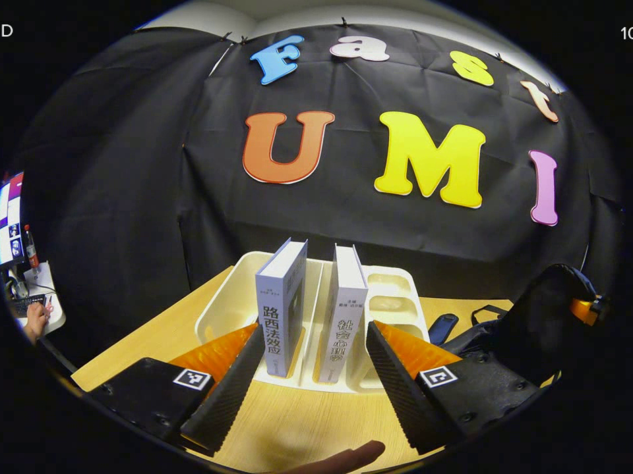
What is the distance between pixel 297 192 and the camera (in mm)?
627

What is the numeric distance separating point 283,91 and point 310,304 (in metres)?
0.770

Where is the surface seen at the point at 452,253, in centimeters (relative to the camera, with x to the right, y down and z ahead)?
(43.1, 5.9, 55.7)

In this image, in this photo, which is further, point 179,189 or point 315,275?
point 179,189

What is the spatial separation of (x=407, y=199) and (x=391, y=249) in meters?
0.177

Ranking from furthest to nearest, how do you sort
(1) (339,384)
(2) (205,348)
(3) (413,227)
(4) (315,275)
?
(3) (413,227) > (4) (315,275) > (1) (339,384) > (2) (205,348)

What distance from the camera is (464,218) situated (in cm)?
52.4

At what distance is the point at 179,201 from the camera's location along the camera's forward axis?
26.92 inches

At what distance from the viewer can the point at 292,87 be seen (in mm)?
552

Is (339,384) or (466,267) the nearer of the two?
(339,384)

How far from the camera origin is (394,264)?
1.963ft

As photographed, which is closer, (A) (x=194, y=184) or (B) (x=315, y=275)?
(B) (x=315, y=275)

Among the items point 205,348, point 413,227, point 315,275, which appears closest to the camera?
point 205,348

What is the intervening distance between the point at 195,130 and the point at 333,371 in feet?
3.139

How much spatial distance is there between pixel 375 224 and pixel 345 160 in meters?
0.237

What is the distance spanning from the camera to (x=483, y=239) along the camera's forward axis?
52.9 centimetres

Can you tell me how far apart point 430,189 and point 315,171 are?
35.6 cm

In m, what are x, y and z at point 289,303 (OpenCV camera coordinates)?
(-0.036, 0.103, 0.268)

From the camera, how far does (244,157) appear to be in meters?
0.622

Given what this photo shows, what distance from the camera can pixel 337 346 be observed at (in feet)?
0.778

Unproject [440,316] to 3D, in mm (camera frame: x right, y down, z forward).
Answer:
(334, 242, 451)

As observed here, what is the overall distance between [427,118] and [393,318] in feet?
2.136

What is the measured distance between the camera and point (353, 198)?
0.606m
